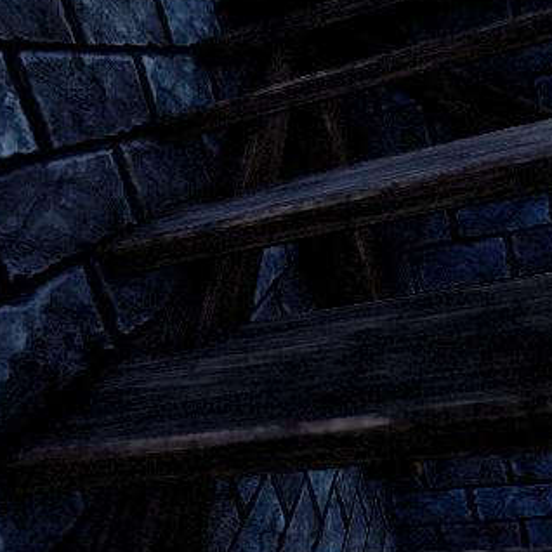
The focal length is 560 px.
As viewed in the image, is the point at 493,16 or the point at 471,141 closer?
the point at 471,141

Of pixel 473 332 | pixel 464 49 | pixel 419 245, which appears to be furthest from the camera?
pixel 419 245

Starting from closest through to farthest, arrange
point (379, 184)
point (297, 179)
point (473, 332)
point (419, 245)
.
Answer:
point (473, 332)
point (379, 184)
point (297, 179)
point (419, 245)

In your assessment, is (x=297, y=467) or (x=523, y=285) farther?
(x=523, y=285)

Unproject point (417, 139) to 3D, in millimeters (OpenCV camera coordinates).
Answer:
(546, -525, 2021)

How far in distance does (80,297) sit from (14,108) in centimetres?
34

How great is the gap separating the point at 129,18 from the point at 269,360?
906mm

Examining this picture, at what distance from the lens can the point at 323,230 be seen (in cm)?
92

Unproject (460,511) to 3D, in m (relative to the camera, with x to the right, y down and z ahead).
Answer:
(0.85, 1.05, 2.57)

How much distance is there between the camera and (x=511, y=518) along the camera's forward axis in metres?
2.50

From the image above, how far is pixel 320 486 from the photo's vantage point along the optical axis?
6.26 ft

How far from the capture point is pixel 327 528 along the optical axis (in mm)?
1906

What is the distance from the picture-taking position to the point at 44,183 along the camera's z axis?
98 cm

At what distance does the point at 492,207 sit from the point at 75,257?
1.56m

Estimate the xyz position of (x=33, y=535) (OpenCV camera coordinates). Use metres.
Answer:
(-0.33, 0.36, 0.89)

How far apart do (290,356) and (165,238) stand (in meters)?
0.34

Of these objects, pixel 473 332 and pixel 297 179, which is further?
pixel 297 179

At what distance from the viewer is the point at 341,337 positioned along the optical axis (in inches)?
33.3

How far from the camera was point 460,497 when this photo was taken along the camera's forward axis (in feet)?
8.35

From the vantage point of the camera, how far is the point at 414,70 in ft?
3.52

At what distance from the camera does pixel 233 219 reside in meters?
0.97

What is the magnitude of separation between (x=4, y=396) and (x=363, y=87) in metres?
0.84

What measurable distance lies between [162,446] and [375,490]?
6.46 feet
